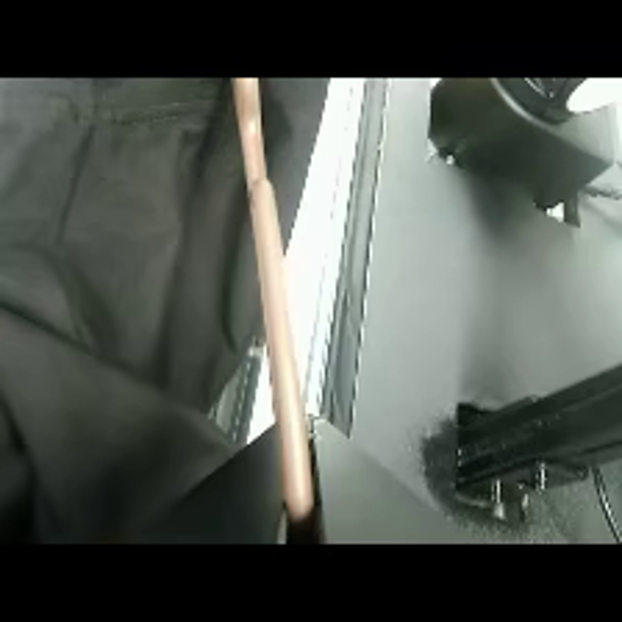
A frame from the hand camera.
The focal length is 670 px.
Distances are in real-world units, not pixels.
point (x=490, y=292) → point (x=431, y=140) length: 13.4 cm
point (x=490, y=292) range from camera: 46.7 cm
camera range to point (x=515, y=473): 34.0 cm
point (x=431, y=140)/point (x=501, y=412) farther from lens: point (x=431, y=140)
additional distance point (x=465, y=270) beyond point (x=473, y=501): 9.2 cm
point (x=528, y=490) camera distance: 35.4 cm
Euclidean distance point (x=528, y=490) to point (x=465, y=270): 16.7 cm
